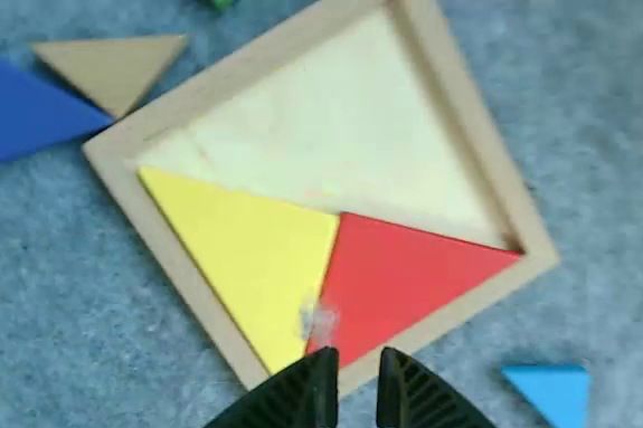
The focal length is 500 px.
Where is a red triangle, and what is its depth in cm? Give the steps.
Pixel: (409, 274)
Endpoints: (374, 219), (431, 312)
Size in pixels = √((431 - 374)² + (312 - 219)²) = 109 px
Actual size ≈ 3.9 cm
Depth = focal length × actual size / size in pixels = 500 × 3.9 / 109 = 17.9 cm
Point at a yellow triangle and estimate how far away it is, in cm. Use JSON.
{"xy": [252, 253], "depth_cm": 17.1}
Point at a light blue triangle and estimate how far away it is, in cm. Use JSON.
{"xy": [555, 396], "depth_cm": 19.3}
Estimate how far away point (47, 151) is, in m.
0.166
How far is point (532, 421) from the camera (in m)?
0.203
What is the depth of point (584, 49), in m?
0.180
